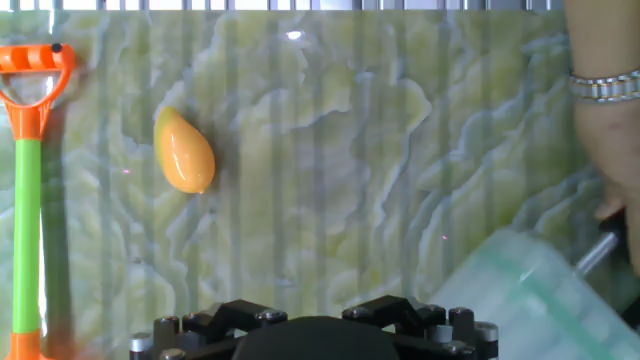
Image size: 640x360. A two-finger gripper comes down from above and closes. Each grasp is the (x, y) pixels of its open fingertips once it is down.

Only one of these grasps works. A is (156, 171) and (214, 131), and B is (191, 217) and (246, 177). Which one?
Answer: A

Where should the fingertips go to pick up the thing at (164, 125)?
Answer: [[157, 179], [211, 127]]

